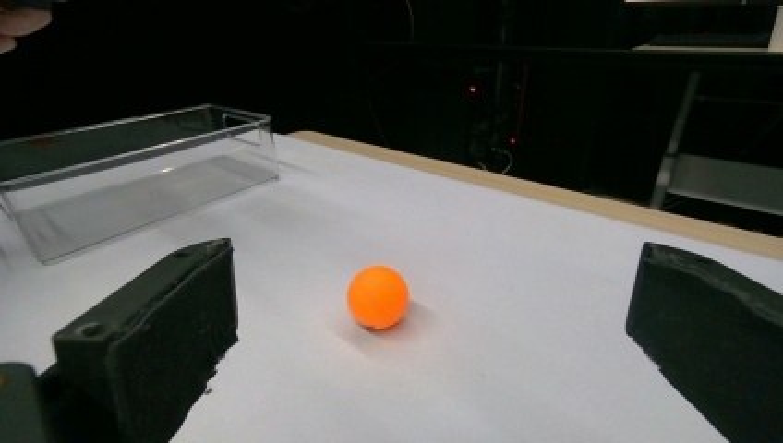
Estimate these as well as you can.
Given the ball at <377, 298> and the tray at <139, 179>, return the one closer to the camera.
The ball.
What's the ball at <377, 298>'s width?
1.5 in.
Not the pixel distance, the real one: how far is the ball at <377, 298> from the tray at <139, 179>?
11.3 in.
